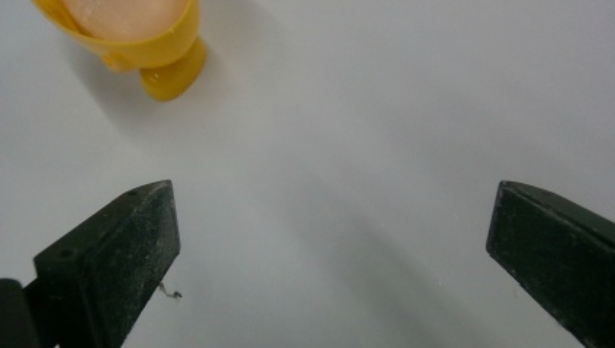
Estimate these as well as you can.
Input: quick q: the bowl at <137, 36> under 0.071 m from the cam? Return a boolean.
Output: false
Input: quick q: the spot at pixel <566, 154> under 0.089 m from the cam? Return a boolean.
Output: false
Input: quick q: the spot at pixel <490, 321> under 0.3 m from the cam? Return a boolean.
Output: true
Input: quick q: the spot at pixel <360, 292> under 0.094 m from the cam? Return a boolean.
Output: false
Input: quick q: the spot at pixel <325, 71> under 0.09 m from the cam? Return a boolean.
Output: false
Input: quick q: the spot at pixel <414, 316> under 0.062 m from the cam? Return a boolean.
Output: false
